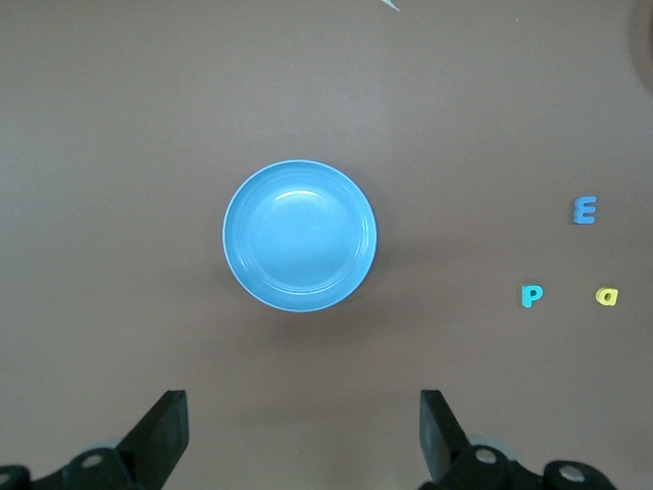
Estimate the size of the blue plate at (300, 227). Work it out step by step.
True span ≈ 19.6 cm
Opposite edges: (222, 236), (375, 236)
Span in pixels = 375 − 222 = 153 px
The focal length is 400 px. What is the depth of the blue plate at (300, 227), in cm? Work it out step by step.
Depth = focal length × true span / span in pixels = 400 × 19.6 / 153 = 51.2 cm
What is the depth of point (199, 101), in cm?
49.8
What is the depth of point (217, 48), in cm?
48.7
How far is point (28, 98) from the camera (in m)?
0.494
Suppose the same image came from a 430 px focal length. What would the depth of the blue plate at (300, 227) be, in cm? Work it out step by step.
Depth = focal length × true span / span in pixels = 430 × 19.6 / 153 = 55.1 cm
